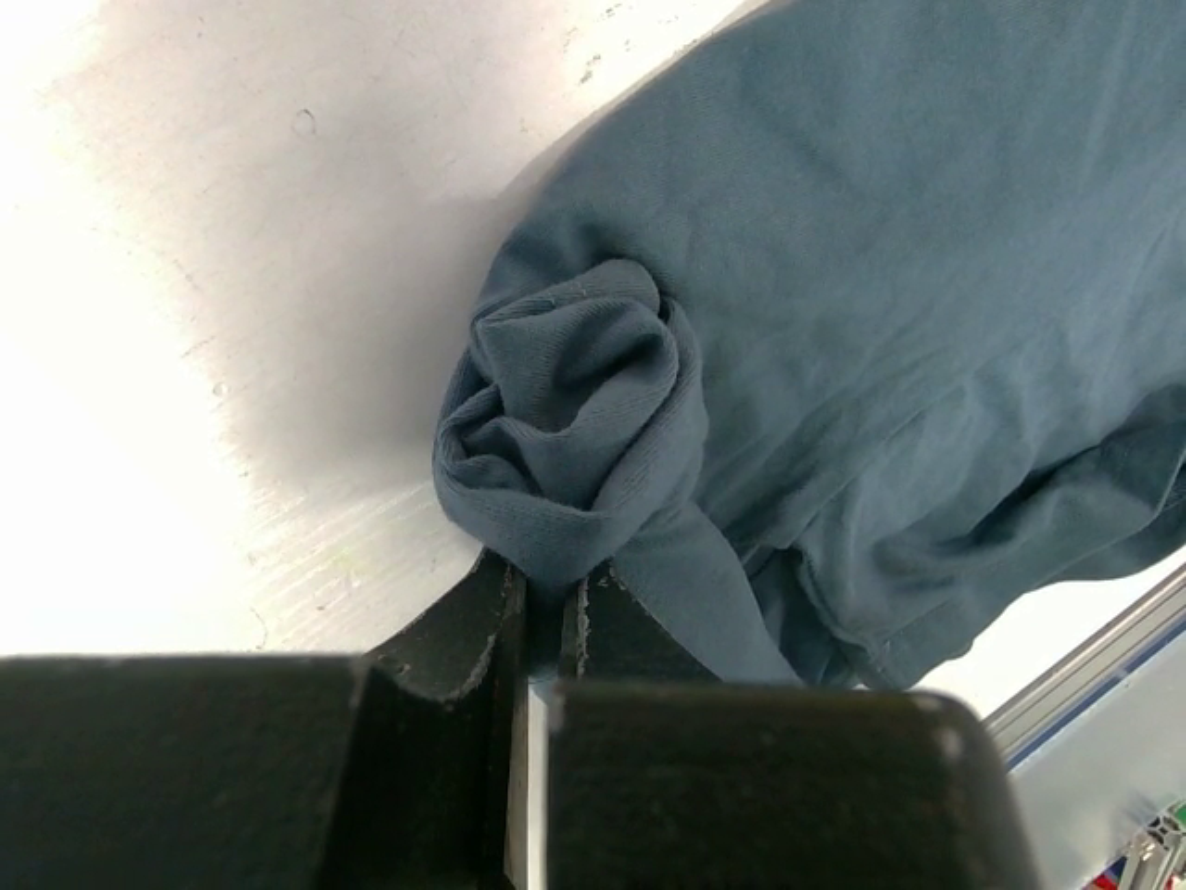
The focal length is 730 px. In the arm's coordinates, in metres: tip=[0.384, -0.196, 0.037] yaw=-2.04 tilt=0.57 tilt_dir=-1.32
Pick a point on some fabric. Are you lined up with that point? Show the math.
Fabric: at (825, 356)
Spot straight below the gripper: (529, 492)
Gap right in the picture: about 0.074 m
Gap up in the picture: about 0.023 m
Picture right, in the arm's axes = (cos(yaw), sin(yaw)) = (cos(-2.04), sin(-2.04)) = (-0.452, -0.892)
Picture up, in the arm's axes = (-sin(yaw), cos(yaw)) = (0.892, -0.452)
Move = gap right * picture right + gap up * picture up = 0.074 * (-0.452, -0.892) + 0.023 * (0.892, -0.452) = (-0.013, -0.076) m
New position = tip + move = (0.384, -0.196) + (-0.013, -0.076) = (0.371, -0.272) m
Length of the move = sqrt((-0.013)^2 + (-0.076)^2) = 0.077 m
Lined up (within 0.02 m)? 0.077 >= 0.02, so no
